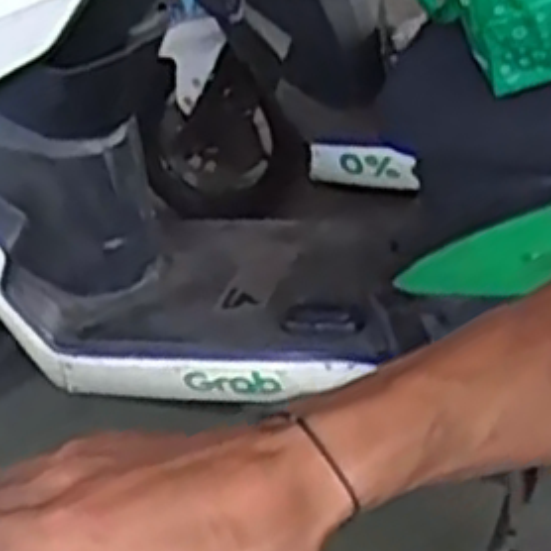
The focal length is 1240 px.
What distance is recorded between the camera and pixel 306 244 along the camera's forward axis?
190.2 cm

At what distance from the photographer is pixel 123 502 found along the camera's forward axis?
387mm

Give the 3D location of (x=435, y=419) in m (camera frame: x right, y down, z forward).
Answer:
(0.053, 0.048, 0.426)

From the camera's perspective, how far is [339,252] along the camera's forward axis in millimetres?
1826

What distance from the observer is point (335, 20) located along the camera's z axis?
2401mm

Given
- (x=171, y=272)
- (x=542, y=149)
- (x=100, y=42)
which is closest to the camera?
(x=542, y=149)

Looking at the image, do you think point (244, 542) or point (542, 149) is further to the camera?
point (542, 149)

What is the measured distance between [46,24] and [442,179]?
1.789 feet

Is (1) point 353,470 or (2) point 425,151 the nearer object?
(1) point 353,470

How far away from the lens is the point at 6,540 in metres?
0.382

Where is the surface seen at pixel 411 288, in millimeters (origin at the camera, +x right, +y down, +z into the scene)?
(180, 17, 1688)

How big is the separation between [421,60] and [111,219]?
1.716 ft

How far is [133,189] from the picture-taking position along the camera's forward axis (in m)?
1.834

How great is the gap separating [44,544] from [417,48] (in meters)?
1.277

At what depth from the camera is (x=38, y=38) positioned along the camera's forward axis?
159.4cm

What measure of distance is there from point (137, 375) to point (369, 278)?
0.363 meters

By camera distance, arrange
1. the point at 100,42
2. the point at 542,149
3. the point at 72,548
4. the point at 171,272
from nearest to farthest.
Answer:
the point at 72,548, the point at 542,149, the point at 100,42, the point at 171,272

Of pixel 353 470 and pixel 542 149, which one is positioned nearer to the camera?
pixel 353 470

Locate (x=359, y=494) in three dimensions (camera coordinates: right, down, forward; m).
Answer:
(0.027, 0.072, 0.413)

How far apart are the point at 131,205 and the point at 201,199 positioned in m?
0.900

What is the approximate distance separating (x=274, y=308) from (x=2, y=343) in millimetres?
597

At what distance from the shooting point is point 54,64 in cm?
162.1

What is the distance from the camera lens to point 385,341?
1.653 m
